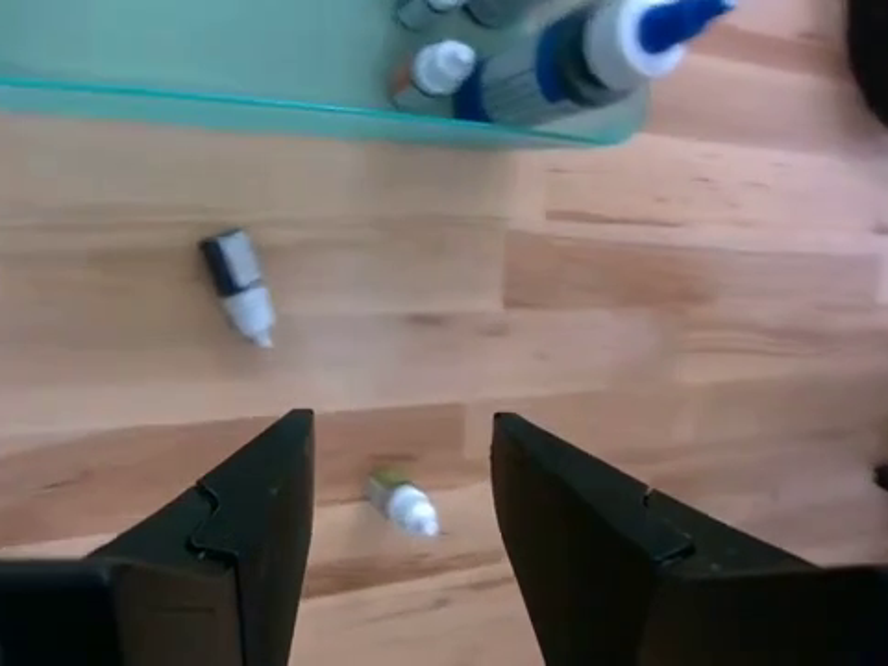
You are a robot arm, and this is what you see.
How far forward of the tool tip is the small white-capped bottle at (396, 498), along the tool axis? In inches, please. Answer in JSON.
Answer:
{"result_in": 4.6}
